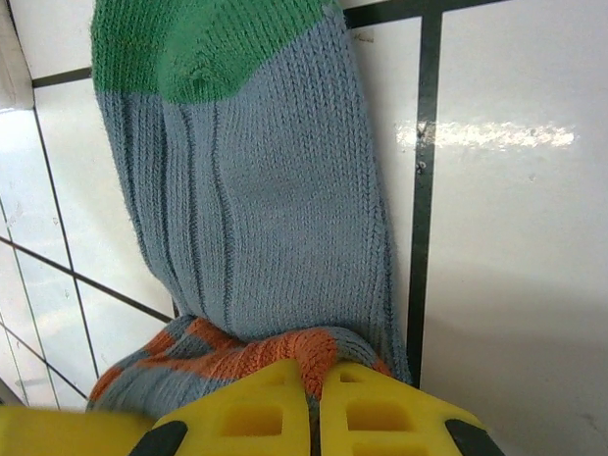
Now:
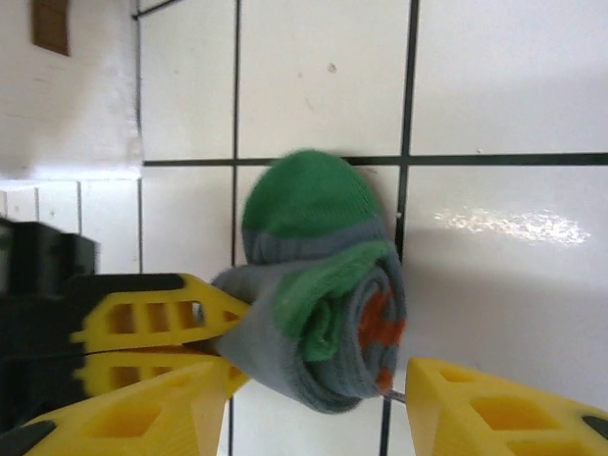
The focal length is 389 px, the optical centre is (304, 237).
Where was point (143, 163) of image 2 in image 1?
[32, 83]
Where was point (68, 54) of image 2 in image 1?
out of view
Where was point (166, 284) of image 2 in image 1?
moved
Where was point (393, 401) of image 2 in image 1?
hidden
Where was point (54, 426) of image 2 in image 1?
on the gripper
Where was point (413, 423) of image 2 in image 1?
on the gripper
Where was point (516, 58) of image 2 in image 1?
out of view
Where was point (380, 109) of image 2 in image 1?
out of view
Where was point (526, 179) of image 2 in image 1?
out of view
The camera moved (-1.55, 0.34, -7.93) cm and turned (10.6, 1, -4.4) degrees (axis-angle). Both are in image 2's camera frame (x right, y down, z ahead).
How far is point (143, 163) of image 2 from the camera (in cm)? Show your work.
Same point in image 1: (32, 83)
Lens distortion: small
Without the rotation = (32, 83) rotated by (-10.6, -1, 4.4) degrees = (47, 141)
Shift in x = 47 - 143 = -96 px
Pixels from centre = 47 - 304 = -257 px
Depth = (focal length * move right - pixels from centre * move ahead) / shift = (389 * (-1.55) - (-257) * (-7.93)) / (-96) = (-602.95 - 2038.01) / (-96) = -2640.96 / (-96) = 27.5 cm
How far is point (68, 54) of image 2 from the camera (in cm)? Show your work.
Same point in image 1: out of view, so can't triangulate
Estimated depth ~ 22.9 cm
